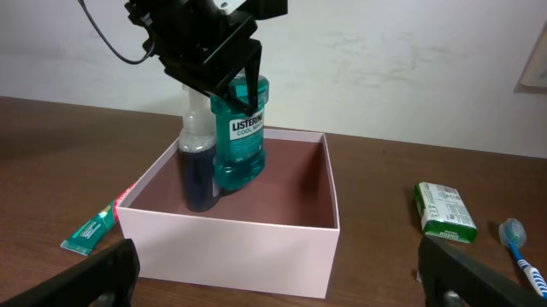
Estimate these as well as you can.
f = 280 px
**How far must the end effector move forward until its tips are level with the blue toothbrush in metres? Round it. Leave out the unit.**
0.20

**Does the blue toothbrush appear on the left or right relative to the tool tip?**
right

